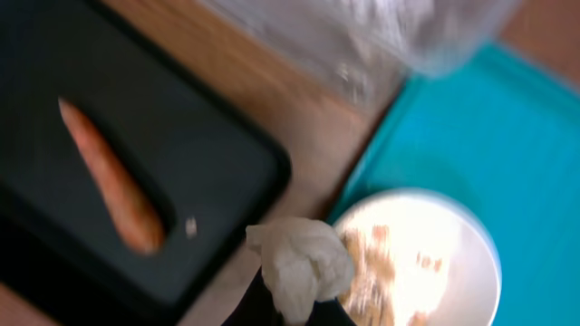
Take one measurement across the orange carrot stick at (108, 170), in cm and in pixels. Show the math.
True size ~ 12.6 cm
Edge pixels: (73, 106), (153, 252)
Size in pixels = sqrt((153 - 73)**2 + (252 - 106)**2) = 166 px
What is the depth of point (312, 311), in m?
0.06
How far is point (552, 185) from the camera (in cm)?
23.4
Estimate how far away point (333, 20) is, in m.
0.23
